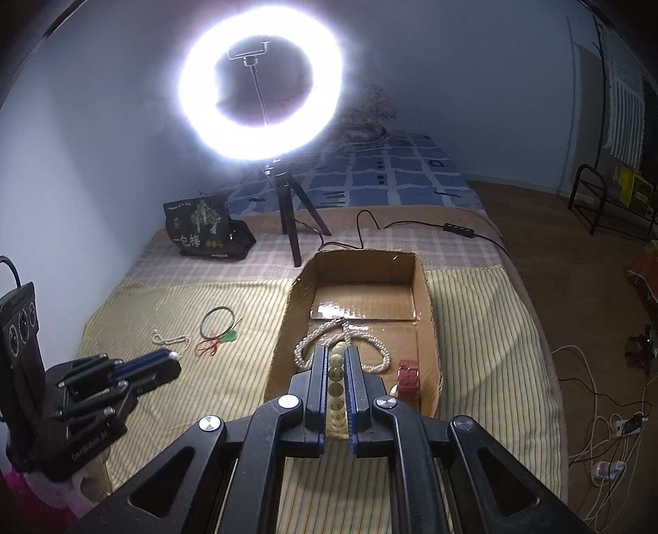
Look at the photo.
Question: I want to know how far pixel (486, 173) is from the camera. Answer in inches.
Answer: Its depth is about 55.0 inches.

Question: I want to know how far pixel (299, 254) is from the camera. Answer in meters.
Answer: Roughly 0.491 meters from the viewpoint.

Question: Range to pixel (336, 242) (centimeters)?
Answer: I'd estimate 51.7 centimeters.

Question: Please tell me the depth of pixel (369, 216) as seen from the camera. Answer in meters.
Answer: The depth is 0.575 meters.

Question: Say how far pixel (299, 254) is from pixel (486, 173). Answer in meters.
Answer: I get 1.630 meters.

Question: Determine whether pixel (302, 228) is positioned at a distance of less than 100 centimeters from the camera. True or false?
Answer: true

